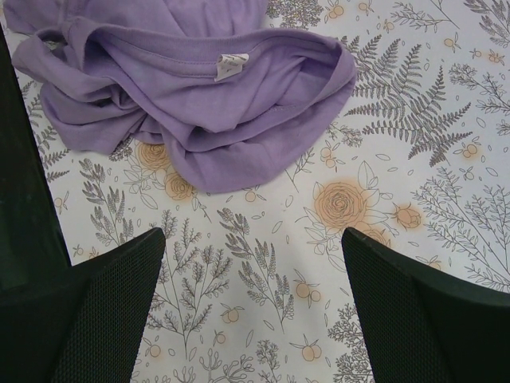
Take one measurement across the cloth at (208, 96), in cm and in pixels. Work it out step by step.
True span ≈ 27.1 cm
Opposite edges: (41, 96), (348, 96)
Span in the image = 348 - 41 = 307 px
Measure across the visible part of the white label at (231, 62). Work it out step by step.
True span ≈ 1.6 cm
Opposite edges: (231, 54), (232, 75)
Span in the image = sqrt((232 - 231)^2 + (75 - 54)^2) = 21 px
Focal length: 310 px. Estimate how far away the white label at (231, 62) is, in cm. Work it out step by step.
Depth = focal length * true span / span in the image = 310 * 1.6 / 21 = 23.6 cm
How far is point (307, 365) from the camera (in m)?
0.241
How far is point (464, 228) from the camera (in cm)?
25.4
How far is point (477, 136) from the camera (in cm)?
27.0
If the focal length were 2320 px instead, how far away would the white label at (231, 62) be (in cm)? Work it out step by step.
Depth = focal length * true span / span in the image = 2320 * 1.6 / 21 = 176.8 cm
